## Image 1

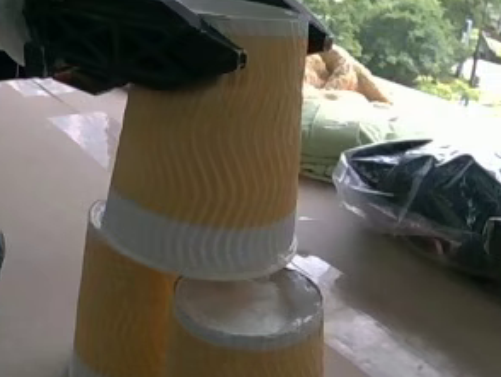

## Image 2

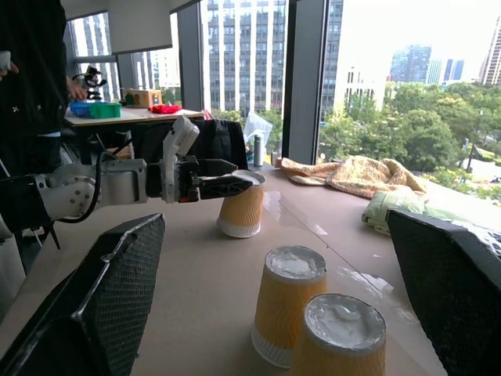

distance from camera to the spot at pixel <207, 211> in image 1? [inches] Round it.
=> Measured from the camera, the spot at pixel <207, 211> in image 1 is 9 inches away.
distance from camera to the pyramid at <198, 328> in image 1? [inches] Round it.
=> The scene depth at the pyramid at <198, 328> in image 1 is 9 inches.
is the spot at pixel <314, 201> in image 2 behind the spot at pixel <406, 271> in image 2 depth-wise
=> yep
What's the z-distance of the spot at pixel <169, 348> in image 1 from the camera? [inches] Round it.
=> The distance between the lens and the spot at pixel <169, 348> in image 1 is 9 inches.
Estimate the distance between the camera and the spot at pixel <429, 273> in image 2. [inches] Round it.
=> Relative to the camera, the spot at pixel <429, 273> in image 2 sits at a depth of 3 inches.
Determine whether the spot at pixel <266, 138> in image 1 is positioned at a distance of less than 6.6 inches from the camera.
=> nope
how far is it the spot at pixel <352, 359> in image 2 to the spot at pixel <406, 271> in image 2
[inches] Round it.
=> From the spot at pixel <352, 359> in image 2 to the spot at pixel <406, 271> in image 2 it is 5 inches.
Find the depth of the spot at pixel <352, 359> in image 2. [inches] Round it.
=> The estimated depth of the spot at pixel <352, 359> in image 2 from the camera is 7 inches.
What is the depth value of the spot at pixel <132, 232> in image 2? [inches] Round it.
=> The spot at pixel <132, 232> in image 2 has a depth from the camera of 3 inches.
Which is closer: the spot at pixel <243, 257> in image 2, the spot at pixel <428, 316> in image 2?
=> Comparing how far the spot at pixel <243, 257> in image 2 and the spot at pixel <428, 316> in image 2 are from the camera, the nearer is the spot at pixel <428, 316> in image 2.
